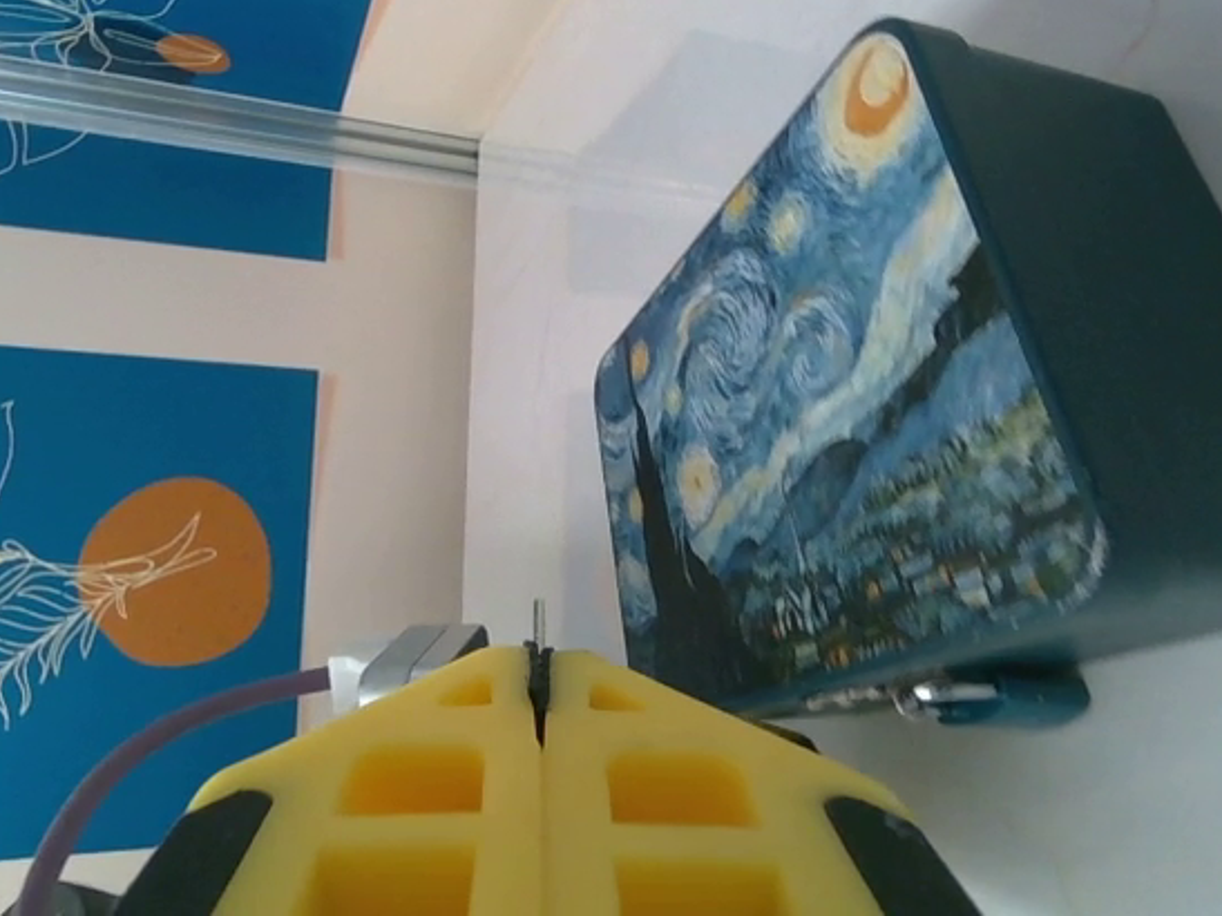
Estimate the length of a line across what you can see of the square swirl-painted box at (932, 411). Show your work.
Physical size: about 13.1 cm
Edge pixels: (882, 23), (966, 664)
Apparent size = sqrt((966 - 882)^2 + (664 - 23)^2) = 646 px
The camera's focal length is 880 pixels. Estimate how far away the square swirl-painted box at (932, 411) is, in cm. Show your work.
Distance from the camera = focal length * physical size / apparent size = 880 * 13.1 / 646 = 17.8 cm
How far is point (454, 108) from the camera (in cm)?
84.2
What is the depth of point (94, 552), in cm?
74.8
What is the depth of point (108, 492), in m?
0.759
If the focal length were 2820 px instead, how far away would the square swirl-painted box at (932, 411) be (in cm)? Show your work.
Distance from the camera = focal length * physical size / apparent size = 2820 * 13.1 / 646 = 57.2 cm
